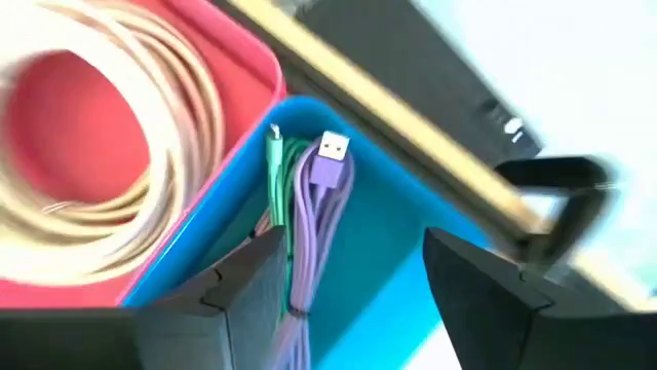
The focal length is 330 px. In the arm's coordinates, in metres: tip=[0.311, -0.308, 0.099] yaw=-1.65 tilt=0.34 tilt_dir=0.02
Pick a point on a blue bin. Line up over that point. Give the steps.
Blue bin: pixel (412, 256)
Where the gripper would land: (349, 210)
Gap right in the picture ≈ 0.042 m
Gap up in the picture ≈ -0.031 m
Picture right, in the arm's axes = (cos(yaw), sin(yaw)) = (cos(-1.65), sin(-1.65)) = (-0.079, -0.997)
Picture up, in the arm's axes = (-sin(yaw), cos(yaw)) = (0.997, -0.079)
Move = gap right × picture right + gap up × picture up = 0.042 × (-0.079, -0.997) + (-0.031) × (0.997, -0.079) = (-0.034, -0.039) m
New position = tip + move = (0.311, -0.308) + (-0.034, -0.039) = (0.277, -0.347) m
Distance to move = √((-0.034)² + (-0.039)²) = 0.052 m
Lined up before the move (within 0.02 m)? 0.052 ≥ 0.02, so no
